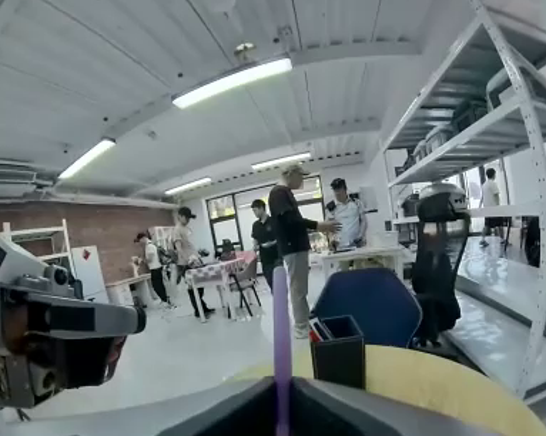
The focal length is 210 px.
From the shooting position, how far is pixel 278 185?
208.2cm

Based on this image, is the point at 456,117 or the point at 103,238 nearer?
the point at 456,117

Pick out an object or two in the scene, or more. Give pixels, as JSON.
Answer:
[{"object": "purple straw", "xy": [280, 315]}]

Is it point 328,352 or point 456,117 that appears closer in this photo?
point 328,352

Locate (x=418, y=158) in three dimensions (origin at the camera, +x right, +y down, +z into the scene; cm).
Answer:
(130.9, -60.4, 178.8)

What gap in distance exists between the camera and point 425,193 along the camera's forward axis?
69.08 inches

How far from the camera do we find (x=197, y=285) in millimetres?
2781

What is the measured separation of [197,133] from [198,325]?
3012mm

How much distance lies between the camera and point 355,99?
10.246ft

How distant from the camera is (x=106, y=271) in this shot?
4094mm

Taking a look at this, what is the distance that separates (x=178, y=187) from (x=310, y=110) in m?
3.212

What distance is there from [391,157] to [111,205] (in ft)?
23.147

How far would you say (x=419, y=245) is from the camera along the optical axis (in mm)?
1340

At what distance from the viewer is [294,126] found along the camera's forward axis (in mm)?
3825

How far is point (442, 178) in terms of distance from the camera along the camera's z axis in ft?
6.807

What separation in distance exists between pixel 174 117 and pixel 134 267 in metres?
3.668

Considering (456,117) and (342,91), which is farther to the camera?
(342,91)

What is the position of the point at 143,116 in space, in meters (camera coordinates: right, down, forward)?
(-1.620, -1.361, 2.537)
